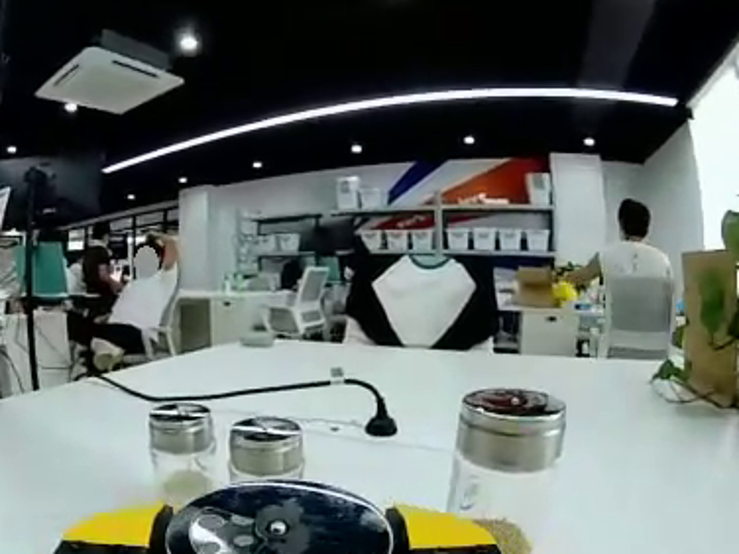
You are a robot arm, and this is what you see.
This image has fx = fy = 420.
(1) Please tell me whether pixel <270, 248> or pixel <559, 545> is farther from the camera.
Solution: pixel <270, 248>
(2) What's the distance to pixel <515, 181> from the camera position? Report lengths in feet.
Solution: around 16.0 ft
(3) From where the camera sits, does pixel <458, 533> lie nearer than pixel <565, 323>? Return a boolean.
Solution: true
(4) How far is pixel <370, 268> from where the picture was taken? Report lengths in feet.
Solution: around 4.3 ft
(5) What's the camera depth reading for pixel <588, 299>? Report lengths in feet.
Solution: around 9.1 ft
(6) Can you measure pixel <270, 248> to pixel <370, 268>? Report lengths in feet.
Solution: around 14.6 ft
